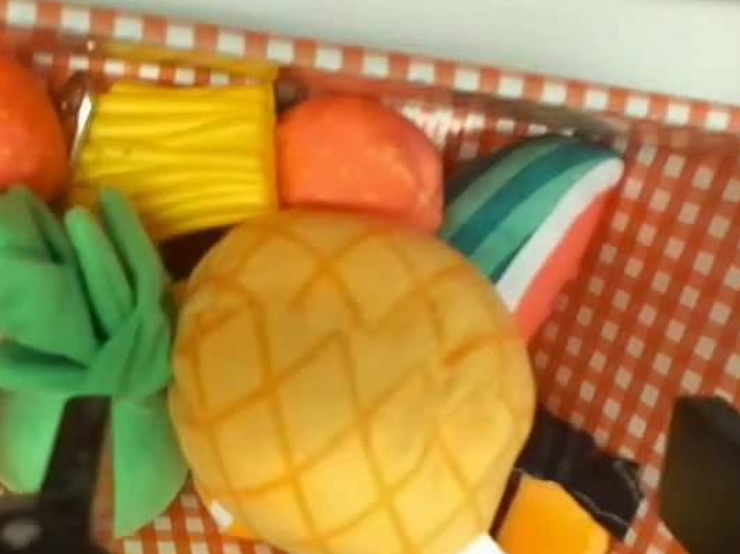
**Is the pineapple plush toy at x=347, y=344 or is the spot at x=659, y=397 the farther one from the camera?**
Looks like the spot at x=659, y=397.

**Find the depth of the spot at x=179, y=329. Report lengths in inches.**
Depth: 10.0 inches.

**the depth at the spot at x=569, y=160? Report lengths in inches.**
Looks like 12.3 inches.

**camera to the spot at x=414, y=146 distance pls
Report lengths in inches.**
Roughly 11.3 inches from the viewpoint.

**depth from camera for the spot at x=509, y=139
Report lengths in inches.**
The spot at x=509, y=139 sits about 13.1 inches away.

